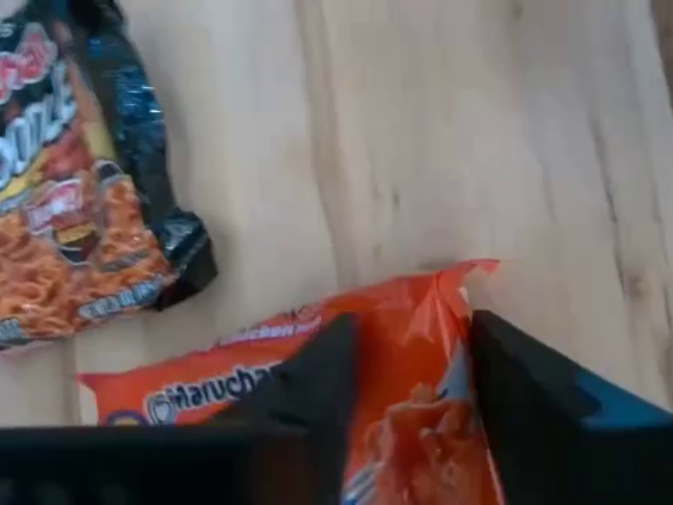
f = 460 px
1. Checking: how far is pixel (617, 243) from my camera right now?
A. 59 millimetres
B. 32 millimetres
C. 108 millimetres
C. 108 millimetres
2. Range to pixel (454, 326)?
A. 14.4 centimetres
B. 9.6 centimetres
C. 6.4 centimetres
B. 9.6 centimetres
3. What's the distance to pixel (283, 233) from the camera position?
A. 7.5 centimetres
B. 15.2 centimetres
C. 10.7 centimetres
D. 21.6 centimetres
B. 15.2 centimetres
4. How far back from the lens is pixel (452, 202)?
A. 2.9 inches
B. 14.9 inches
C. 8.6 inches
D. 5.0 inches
D. 5.0 inches
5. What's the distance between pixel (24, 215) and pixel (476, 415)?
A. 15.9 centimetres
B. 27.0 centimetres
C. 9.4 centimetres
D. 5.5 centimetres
A. 15.9 centimetres
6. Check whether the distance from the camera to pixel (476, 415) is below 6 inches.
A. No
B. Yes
B. Yes
